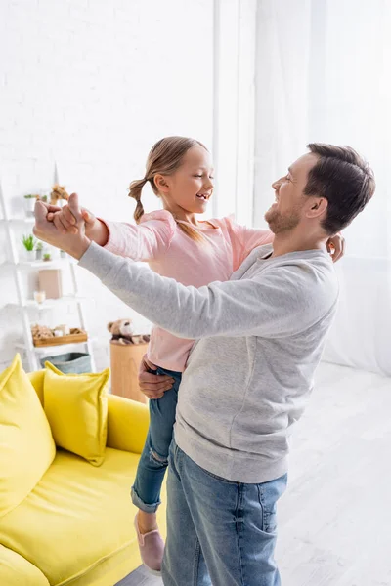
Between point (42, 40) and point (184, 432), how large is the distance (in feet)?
10.5

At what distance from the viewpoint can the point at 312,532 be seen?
2.29 m

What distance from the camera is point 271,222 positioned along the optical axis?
1160mm

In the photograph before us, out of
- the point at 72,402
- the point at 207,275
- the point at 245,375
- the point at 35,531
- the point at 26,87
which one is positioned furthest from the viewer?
the point at 26,87

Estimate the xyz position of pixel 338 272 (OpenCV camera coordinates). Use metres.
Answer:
(1.19, -0.17, 4.78)

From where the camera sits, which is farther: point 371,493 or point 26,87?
point 26,87

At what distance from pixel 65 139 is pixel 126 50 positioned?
0.87 metres

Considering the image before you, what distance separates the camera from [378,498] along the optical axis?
2.57 m

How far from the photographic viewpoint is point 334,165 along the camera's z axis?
1.09 metres

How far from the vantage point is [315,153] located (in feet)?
3.72

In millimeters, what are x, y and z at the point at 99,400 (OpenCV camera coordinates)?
(-360, 404, 2150)

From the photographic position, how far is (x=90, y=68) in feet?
12.8

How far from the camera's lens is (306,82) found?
15.3 feet

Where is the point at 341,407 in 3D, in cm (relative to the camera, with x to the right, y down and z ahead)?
(95, 75, 373)

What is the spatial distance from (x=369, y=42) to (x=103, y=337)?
2959 mm

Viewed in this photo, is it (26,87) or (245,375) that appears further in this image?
(26,87)

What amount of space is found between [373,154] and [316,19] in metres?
1.22

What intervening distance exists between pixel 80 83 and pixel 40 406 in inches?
100

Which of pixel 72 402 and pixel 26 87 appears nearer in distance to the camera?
pixel 72 402

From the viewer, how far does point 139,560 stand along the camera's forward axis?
1819 mm

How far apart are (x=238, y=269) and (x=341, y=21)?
384 cm

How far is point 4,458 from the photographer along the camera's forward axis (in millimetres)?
1824

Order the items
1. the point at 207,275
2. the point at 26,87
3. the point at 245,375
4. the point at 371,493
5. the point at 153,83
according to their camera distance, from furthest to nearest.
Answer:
the point at 153,83, the point at 26,87, the point at 371,493, the point at 207,275, the point at 245,375
